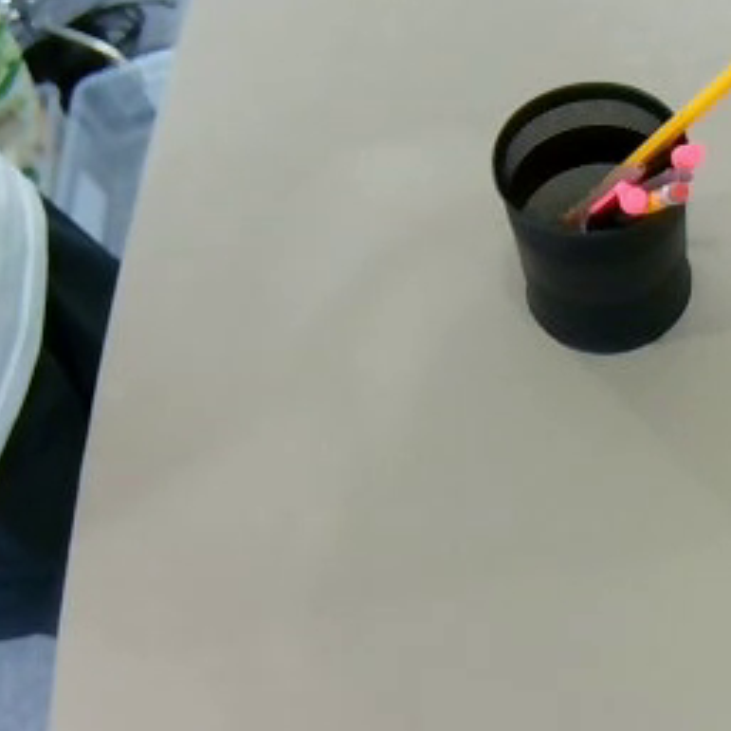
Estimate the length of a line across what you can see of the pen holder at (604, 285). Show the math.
Actual span: about 12.5 cm
Edges: (573, 87), (612, 352)
Apparent span = sqrt((612 - 573)^2 + (352 - 87)^2) = 268 px
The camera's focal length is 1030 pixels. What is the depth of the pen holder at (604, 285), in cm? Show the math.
Depth = focal length * actual span / apparent span = 1030 * 12.5 / 268 = 48.0 cm
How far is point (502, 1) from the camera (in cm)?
59.3
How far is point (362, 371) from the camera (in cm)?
51.1
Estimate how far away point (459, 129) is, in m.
0.56
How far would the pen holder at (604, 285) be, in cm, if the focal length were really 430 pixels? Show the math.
Depth = focal length * actual span / apparent span = 430 * 12.5 / 268 = 20.1 cm
